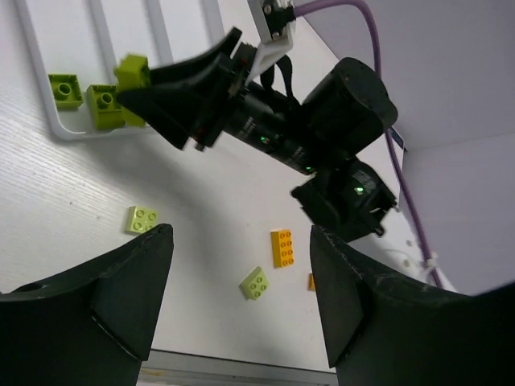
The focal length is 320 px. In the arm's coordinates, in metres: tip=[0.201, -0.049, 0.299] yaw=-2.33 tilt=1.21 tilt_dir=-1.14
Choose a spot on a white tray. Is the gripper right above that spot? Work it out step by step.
White tray: at (81, 38)
Where the gripper would land: (70, 241)
Offset right in the image ~ -0.013 m, ignoring height (the point only appears right of the landing spot because of the viewpoint)
Offset up in the image ~ 0.244 m
Image right, in the arm's axes = (cos(yaw), sin(yaw)) = (cos(-2.33), sin(-2.33)) = (-0.688, -0.725)
Image up, in the arm's axes = (-sin(yaw), cos(yaw)) = (0.725, -0.688)
Move = offset right * image right + offset up * image up = -0.013 * (-0.688, -0.725) + 0.244 * (0.725, -0.688) = (0.186, -0.158) m
Goal = tip + move = (0.201, -0.049) + (0.186, -0.158) = (0.387, -0.207) m
Distance to move = sqrt(0.186**2 + (-0.158)**2) = 0.244 m
Lined up (within 0.02 m)? 0.244 >= 0.02, so no
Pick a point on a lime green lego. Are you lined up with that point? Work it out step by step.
Lime green lego: at (67, 92)
Where the gripper would land: (70, 241)
Offset right in the image ~ -0.025 m
Offset up in the image ~ 0.164 m
Image right, in the arm's axes = (cos(yaw), sin(yaw)) = (cos(-2.33), sin(-2.33)) = (-0.688, -0.725)
Image up, in the arm's axes = (-sin(yaw), cos(yaw)) = (0.725, -0.688)
Move = offset right * image right + offset up * image up = -0.025 * (-0.688, -0.725) + 0.164 * (0.725, -0.688) = (0.136, -0.095) m
Goal = tip + move = (0.201, -0.049) + (0.136, -0.095) = (0.337, -0.144) m
Distance to move = sqrt(0.136**2 + (-0.095)**2) = 0.166 m
Lined up (within 0.02 m)? 0.166 >= 0.02, so no
